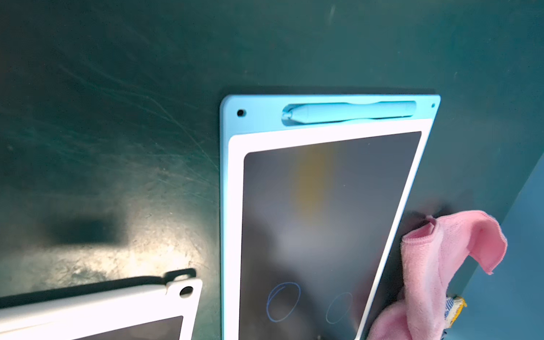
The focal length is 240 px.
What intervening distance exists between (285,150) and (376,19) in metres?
0.084

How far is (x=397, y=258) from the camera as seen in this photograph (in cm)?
28.9

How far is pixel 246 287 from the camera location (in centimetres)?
15.5

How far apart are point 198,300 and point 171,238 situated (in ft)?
0.143

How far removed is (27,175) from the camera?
0.075 m

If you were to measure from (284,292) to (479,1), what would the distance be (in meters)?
0.239

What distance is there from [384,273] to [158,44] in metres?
0.296

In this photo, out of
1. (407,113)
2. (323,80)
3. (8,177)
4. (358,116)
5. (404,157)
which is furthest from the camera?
(404,157)

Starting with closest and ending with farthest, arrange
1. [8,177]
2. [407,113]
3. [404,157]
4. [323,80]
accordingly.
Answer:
1. [8,177]
2. [323,80]
3. [407,113]
4. [404,157]

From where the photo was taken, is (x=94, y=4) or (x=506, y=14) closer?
(x=94, y=4)

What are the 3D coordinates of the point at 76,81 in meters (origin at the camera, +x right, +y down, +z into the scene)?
(-0.067, -0.028, 0.078)

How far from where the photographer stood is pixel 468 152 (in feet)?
0.959

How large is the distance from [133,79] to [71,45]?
0.020 m

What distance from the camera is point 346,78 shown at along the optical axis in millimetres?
152

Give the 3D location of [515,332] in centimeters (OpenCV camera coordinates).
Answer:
(44.7, 28.5, 49.1)

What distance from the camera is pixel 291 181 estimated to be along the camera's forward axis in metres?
0.149

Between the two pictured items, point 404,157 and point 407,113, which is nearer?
point 407,113

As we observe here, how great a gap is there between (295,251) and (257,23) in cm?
13.1

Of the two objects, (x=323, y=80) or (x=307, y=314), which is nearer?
(x=323, y=80)

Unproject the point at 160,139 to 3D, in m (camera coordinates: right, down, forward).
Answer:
(-0.048, -0.012, 0.100)

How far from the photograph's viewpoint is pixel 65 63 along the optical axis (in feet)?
0.246

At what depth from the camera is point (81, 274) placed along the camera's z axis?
9.4cm

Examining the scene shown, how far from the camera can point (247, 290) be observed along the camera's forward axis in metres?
0.156
